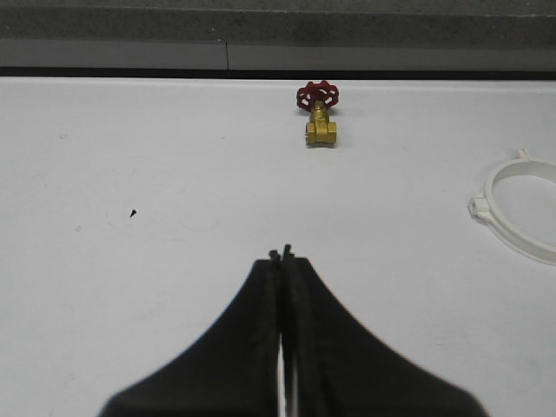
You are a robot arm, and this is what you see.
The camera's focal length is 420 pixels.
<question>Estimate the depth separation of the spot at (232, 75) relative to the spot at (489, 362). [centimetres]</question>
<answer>Approximately 24.2 centimeters.</answer>
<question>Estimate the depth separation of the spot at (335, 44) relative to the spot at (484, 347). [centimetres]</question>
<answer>Approximately 19.7 centimeters.</answer>
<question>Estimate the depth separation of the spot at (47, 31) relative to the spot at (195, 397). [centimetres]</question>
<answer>Approximately 45.9 centimeters.</answer>
